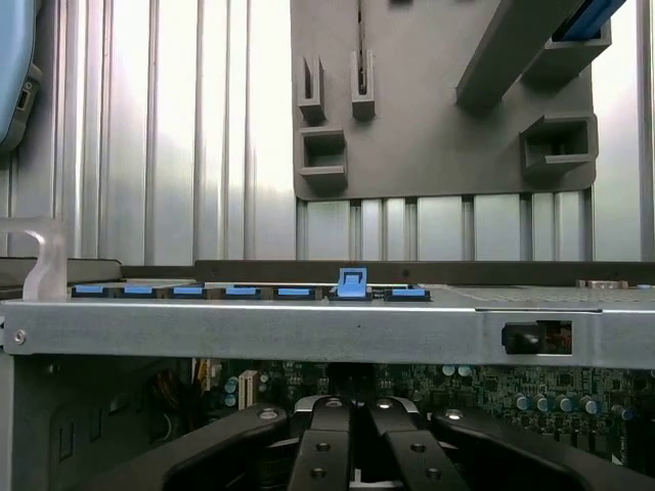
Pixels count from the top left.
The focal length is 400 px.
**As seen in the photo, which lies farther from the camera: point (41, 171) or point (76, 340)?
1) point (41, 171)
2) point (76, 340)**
1)

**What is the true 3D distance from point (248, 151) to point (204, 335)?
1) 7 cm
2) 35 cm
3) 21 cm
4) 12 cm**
3)

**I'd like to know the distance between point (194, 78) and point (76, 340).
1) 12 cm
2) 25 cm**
2)

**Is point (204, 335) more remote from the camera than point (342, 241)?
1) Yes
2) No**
2)

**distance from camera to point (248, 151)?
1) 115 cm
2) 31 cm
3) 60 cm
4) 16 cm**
2)

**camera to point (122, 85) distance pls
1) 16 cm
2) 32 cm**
2)

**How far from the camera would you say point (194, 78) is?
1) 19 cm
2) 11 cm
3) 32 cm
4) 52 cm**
3)

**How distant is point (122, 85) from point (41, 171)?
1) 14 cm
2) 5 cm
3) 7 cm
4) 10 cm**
4)

